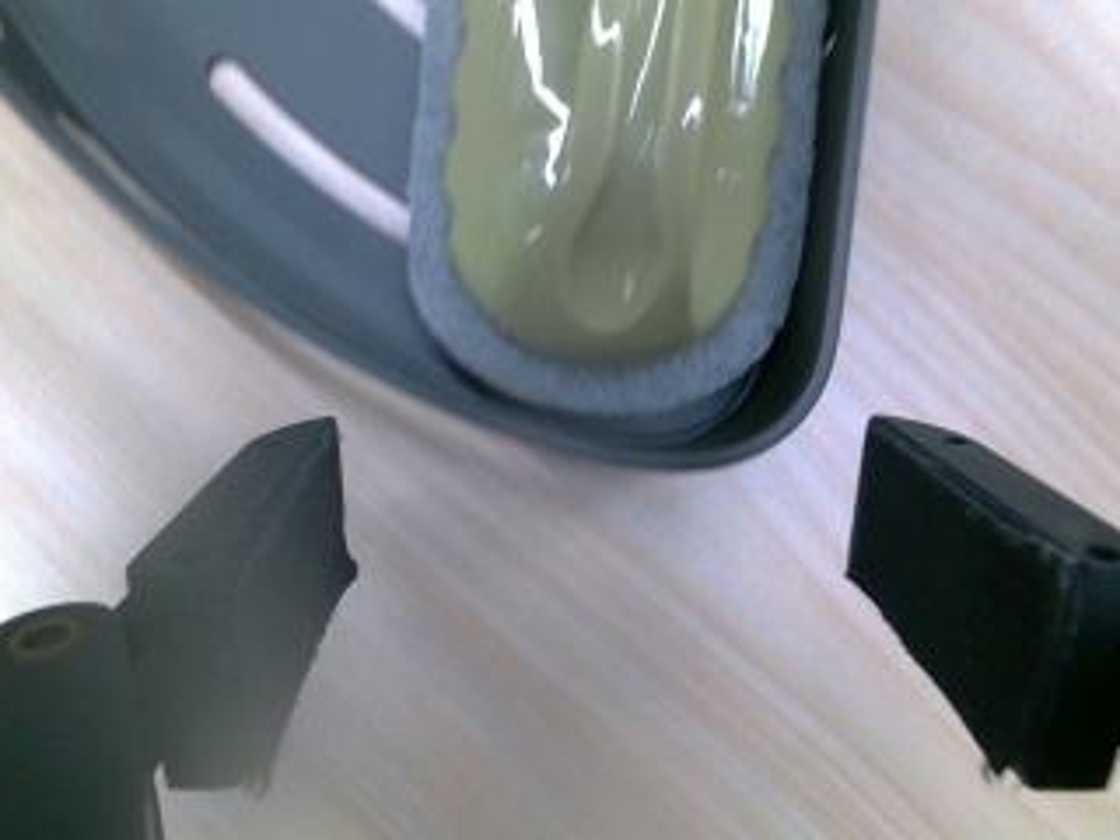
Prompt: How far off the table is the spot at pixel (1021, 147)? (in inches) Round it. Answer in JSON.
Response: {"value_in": 0}

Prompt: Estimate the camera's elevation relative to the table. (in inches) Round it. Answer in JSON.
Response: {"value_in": 7}

